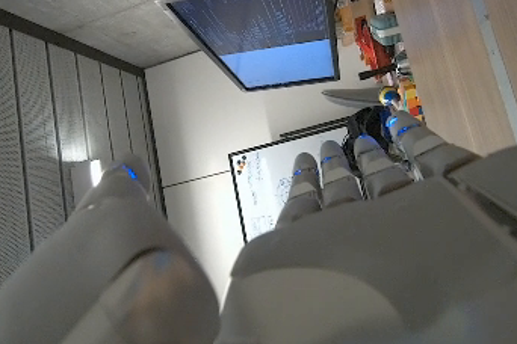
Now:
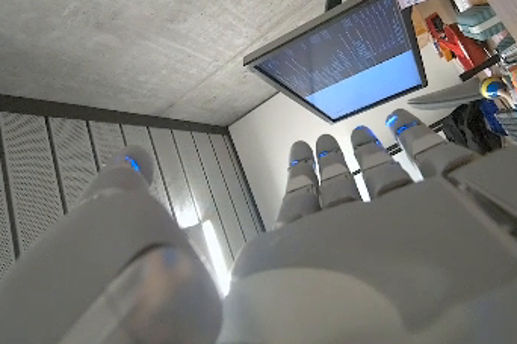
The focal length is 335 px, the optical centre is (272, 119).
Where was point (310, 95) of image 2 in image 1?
[226, 55]
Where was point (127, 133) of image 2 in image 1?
[18, 43]
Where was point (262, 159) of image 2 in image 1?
[175, 113]
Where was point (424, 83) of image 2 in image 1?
[336, 76]
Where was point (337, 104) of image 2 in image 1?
[253, 74]
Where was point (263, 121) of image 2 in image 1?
[183, 73]
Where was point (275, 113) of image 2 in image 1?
[196, 68]
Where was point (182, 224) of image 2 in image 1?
[66, 157]
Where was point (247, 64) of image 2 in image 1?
out of view
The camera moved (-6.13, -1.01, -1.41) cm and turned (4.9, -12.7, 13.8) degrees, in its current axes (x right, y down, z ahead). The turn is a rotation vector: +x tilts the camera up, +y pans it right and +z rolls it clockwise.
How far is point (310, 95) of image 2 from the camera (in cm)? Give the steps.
Same point in image 1: (226, 55)
Lens distortion: small, but non-square pixels can throw off triangulation
Estimated depth ≈ 101.0 cm
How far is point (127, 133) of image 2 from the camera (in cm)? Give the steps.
Same point in image 1: (18, 43)
Lens distortion: small, but non-square pixels can throw off triangulation
Estimated depth ≈ 191.2 cm
